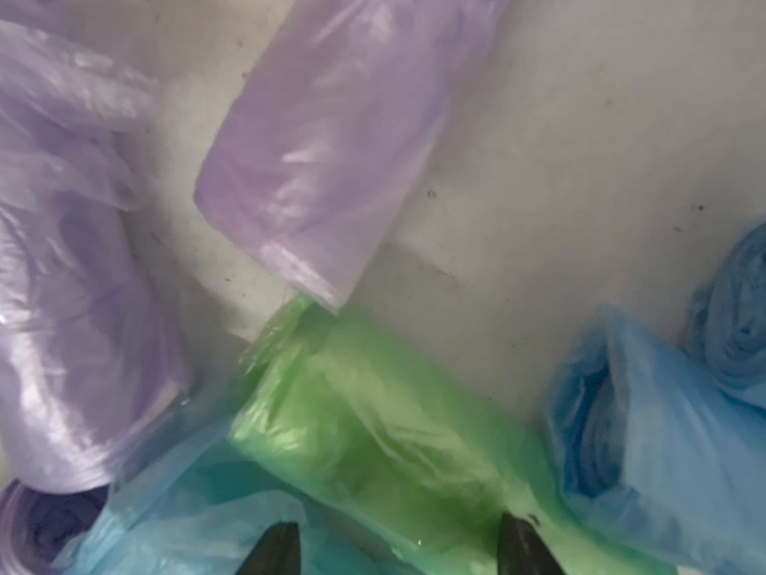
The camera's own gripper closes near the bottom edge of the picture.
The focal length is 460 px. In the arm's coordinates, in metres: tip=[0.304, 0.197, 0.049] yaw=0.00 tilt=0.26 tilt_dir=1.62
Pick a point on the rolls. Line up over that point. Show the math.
Rolls: at (376, 444)
Where the gripper would land: (401, 538)
Gap right in the picture ≈ -0.005 m
Gap up in the picture ≈ 0.020 m
Picture right, in the arm's axes = (cos(yaw), sin(yaw)) = (cos(0.00), sin(0.00)) = (1.000, 0.000)
Picture up, in the arm's axes = (-sin(yaw), cos(yaw)) = (0.000, 1.000)
Move = gap right × picture right + gap up × picture up = -0.005 × (1.000, 0.000) + 0.020 × (0.000, 1.000) = (-0.005, 0.020) m
Target = tip + move = (0.304, 0.197) + (-0.005, 0.020) = (0.299, 0.217) m
Length of the move = √((-0.005)² + 0.020²) = 0.021 m
Lined up already (within 0.02 m)? 0.021 ≥ 0.02, so no
